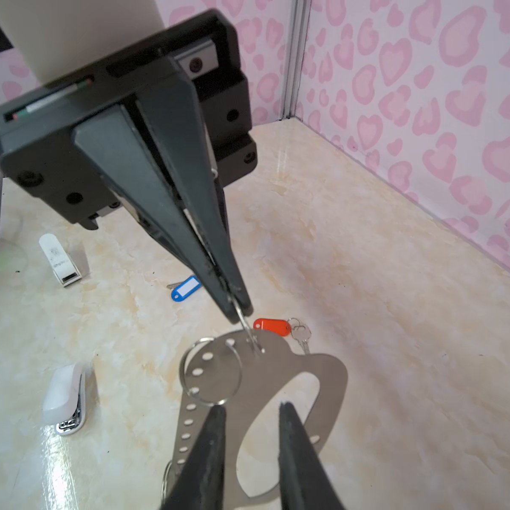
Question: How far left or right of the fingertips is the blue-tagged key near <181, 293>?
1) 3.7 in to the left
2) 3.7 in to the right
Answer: 1

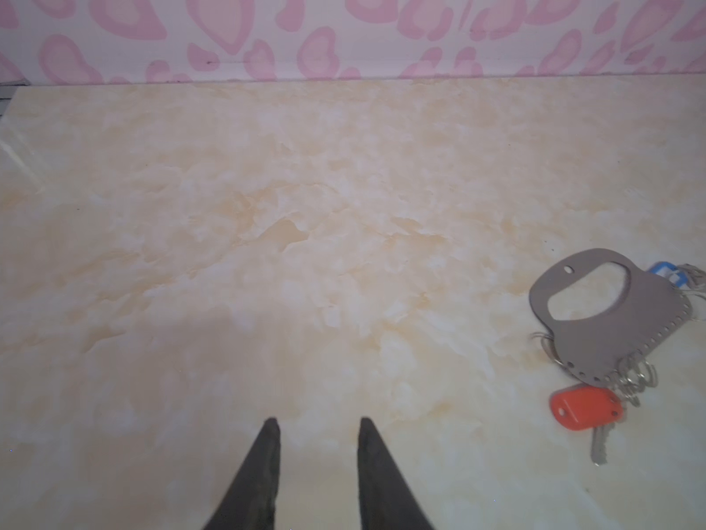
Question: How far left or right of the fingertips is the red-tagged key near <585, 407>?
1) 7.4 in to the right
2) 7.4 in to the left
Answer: 1

